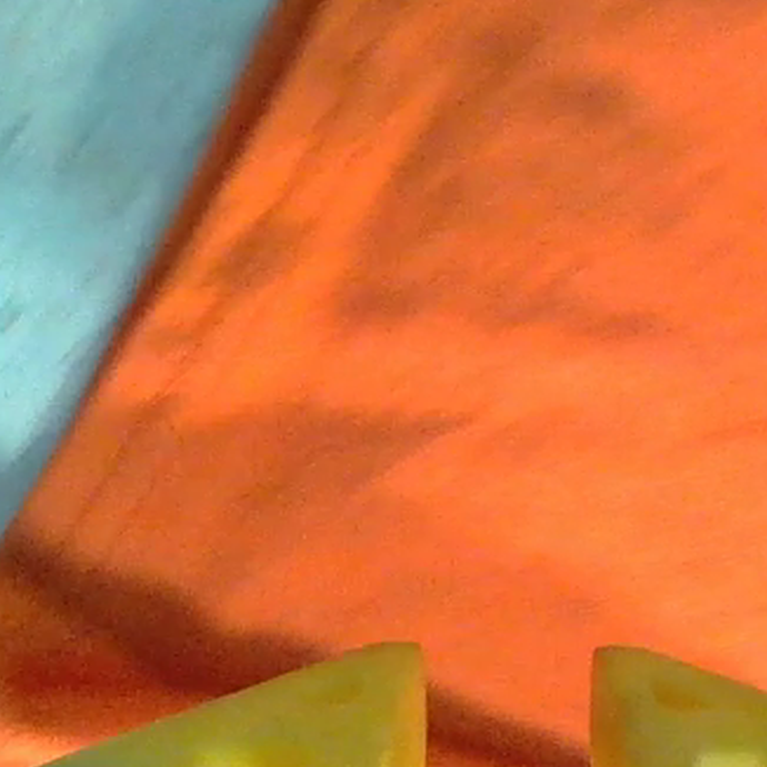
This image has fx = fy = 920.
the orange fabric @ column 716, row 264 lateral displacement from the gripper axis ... Right: 3 cm.
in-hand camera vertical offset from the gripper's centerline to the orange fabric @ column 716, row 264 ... Up: 2 cm.
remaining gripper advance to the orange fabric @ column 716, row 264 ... 8 cm.
